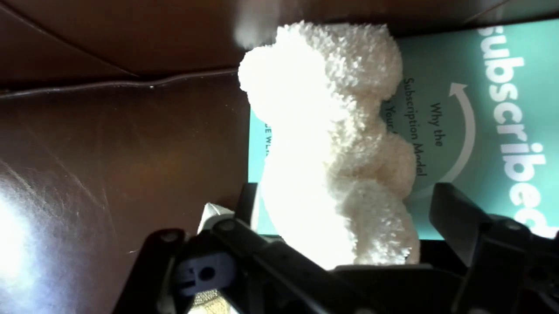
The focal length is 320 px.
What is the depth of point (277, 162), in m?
0.191
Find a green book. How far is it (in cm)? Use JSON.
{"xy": [484, 139], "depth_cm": 22.3}
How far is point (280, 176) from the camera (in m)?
0.184
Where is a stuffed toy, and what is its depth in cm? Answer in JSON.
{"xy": [332, 148], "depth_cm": 18.0}
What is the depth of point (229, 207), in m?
0.281
